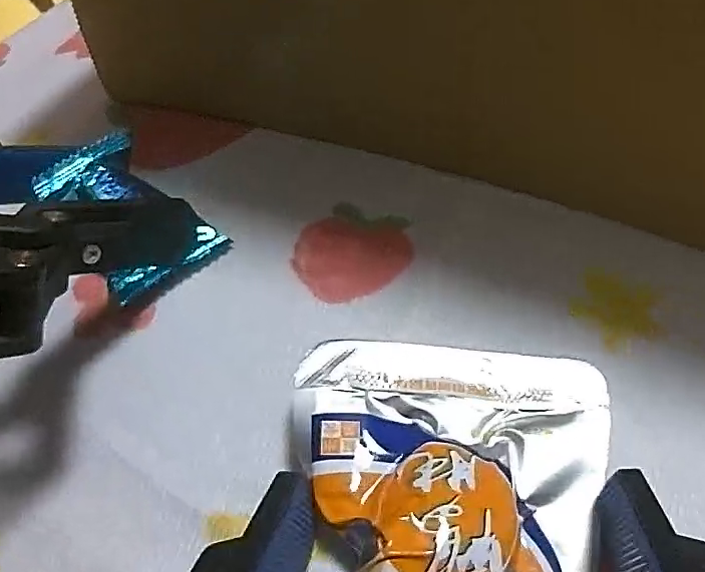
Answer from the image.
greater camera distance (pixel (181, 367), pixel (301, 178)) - pixel (301, 178)
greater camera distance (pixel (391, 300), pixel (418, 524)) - pixel (391, 300)
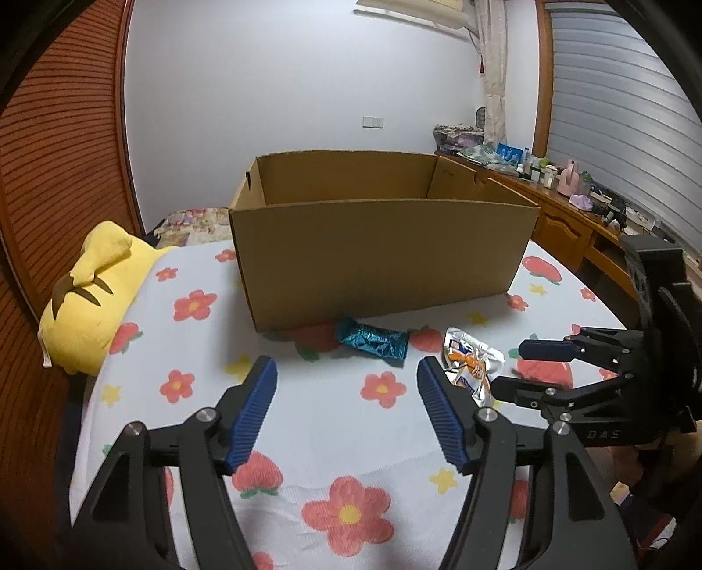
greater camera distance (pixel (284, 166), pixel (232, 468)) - pixel (284, 166)
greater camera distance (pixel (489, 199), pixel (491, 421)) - pixel (489, 199)
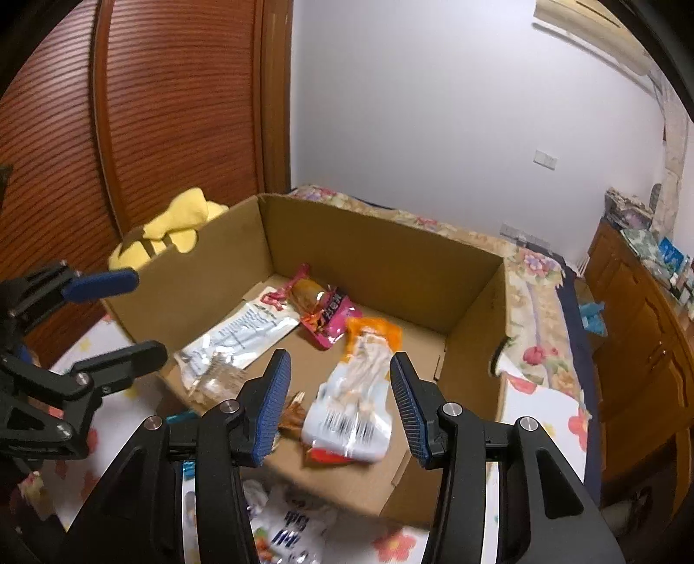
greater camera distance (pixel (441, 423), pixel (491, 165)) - pixel (491, 165)
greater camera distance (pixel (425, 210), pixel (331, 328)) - pixel (425, 210)
